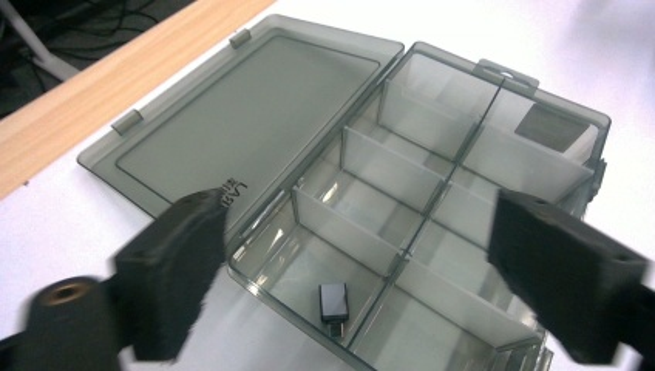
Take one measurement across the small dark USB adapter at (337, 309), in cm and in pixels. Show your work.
Actual size ≈ 1.3 cm
Edges: (322, 311), (348, 308)
Apparent size = √((348 − 322)² + (311 − 308)²) = 26 px
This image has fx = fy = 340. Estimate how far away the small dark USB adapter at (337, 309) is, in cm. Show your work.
Depth = focal length × actual size ÷ apparent size = 340 × 1.3 ÷ 26 = 17.0 cm
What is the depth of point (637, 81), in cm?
28.2
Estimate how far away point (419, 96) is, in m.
0.210
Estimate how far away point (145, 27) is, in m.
1.457
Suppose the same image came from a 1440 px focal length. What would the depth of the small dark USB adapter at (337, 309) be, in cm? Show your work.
Depth = focal length × actual size ÷ apparent size = 1440 × 1.3 ÷ 26 = 72.0 cm
